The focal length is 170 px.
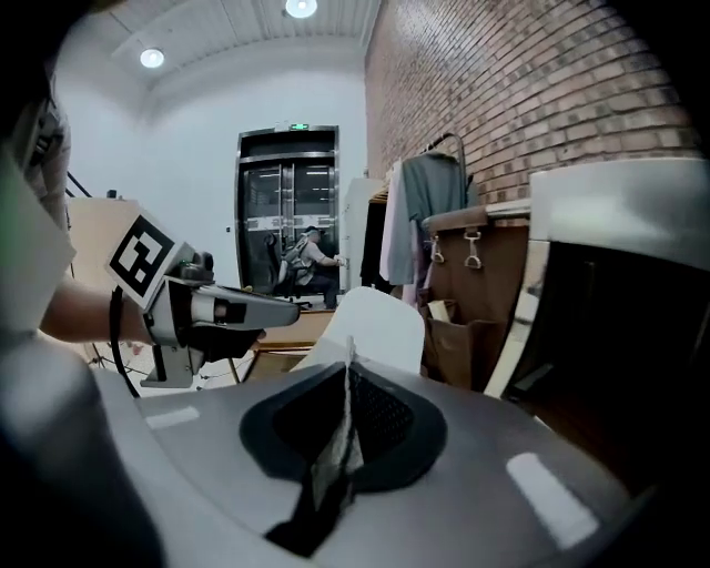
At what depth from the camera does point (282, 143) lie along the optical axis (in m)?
2.515

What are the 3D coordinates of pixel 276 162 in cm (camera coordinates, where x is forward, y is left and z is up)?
(261.6, 140.3, 225.3)

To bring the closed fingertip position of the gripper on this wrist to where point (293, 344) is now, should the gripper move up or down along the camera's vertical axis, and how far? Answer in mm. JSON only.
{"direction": "down", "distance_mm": 164}

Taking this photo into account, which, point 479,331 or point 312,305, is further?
point 312,305

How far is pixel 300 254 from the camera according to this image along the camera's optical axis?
2.028 metres

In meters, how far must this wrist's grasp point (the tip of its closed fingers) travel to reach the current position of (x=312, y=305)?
2.666

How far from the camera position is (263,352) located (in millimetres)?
825

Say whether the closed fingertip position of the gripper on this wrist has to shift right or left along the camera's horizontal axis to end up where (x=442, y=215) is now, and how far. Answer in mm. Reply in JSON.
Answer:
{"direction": "right", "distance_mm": 190}

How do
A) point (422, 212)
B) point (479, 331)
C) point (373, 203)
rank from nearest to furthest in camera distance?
point (479, 331) → point (422, 212) → point (373, 203)

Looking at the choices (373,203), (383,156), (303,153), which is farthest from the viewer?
(303,153)

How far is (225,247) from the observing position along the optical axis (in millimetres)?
2690

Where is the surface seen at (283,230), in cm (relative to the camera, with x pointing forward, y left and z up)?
(298.2, 128.7, 98.5)

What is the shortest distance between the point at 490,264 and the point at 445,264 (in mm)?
121

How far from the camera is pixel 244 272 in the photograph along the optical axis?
2.980 meters

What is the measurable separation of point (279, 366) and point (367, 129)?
3.840m

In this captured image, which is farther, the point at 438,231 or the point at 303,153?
the point at 303,153

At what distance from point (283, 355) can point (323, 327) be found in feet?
1.157

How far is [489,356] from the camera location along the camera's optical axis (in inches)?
8.46

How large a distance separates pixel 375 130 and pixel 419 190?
2.545m

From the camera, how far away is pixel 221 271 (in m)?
2.771

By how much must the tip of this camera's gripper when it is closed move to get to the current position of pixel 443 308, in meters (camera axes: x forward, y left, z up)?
(0.173, -0.173, 0.004)

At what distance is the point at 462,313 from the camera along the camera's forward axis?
294 millimetres

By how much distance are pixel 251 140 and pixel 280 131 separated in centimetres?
59.9

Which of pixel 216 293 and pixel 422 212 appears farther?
pixel 422 212

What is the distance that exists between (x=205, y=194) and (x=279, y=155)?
1563 millimetres

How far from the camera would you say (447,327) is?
255mm

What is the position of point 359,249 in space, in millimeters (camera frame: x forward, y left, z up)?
(2185, -113, 437)
